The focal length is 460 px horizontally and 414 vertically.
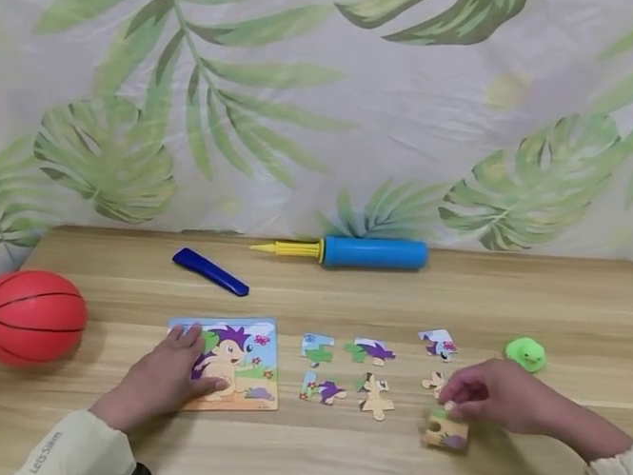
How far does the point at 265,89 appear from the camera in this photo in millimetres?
597

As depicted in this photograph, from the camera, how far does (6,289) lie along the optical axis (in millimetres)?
491

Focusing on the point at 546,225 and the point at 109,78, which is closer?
the point at 109,78

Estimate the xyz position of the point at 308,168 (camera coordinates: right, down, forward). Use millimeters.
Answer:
(-14, -112, 684)

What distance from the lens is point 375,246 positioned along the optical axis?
2.391 ft

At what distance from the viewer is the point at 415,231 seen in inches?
30.34

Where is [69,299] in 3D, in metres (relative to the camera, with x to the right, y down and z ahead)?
(-0.303, 0.085, 0.537)

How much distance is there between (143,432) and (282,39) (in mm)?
532

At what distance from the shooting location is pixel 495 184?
0.715m

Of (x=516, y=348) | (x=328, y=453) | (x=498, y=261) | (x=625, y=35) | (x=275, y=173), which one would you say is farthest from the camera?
(x=498, y=261)

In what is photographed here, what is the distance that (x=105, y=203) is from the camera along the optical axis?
69.5cm

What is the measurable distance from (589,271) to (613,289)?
43mm

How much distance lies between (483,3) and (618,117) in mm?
256

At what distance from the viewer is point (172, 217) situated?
0.743 m

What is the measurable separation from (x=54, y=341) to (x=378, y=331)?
417mm

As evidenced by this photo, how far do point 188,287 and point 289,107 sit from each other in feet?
1.040

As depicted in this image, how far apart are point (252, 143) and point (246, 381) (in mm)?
362

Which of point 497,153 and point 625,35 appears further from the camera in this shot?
point 497,153

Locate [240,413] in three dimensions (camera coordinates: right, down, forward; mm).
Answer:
(-91, 233, 531)

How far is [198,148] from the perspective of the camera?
63.3 centimetres

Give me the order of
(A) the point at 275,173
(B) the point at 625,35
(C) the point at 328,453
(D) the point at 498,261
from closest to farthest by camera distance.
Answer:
(C) the point at 328,453 < (B) the point at 625,35 < (A) the point at 275,173 < (D) the point at 498,261

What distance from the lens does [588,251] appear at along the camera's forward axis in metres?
0.911
